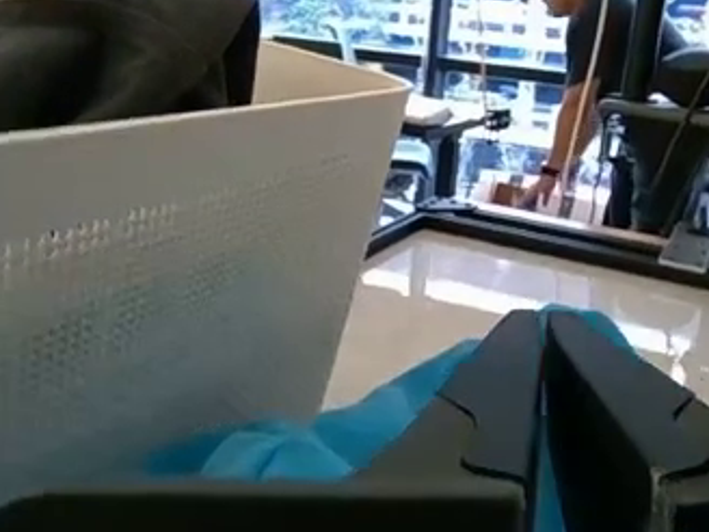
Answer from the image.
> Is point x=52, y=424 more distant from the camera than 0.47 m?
no
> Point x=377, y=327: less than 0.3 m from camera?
no
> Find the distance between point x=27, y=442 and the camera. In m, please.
0.212 m
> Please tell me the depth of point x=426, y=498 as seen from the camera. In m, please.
0.036 m
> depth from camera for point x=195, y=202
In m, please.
0.231 m
